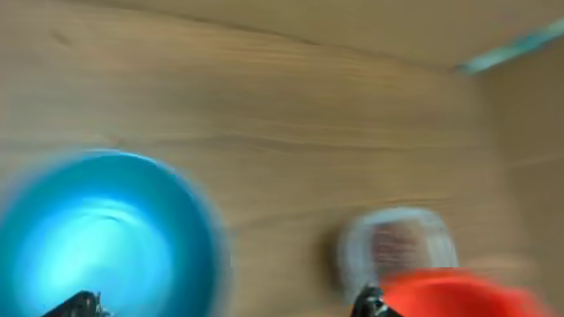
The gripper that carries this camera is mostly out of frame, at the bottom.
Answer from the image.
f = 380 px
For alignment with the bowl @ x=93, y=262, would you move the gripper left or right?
left

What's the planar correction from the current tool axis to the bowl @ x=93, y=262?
left: 4.5 inches; down: 4.8 inches

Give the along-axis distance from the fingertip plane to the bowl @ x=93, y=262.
6.9 inches

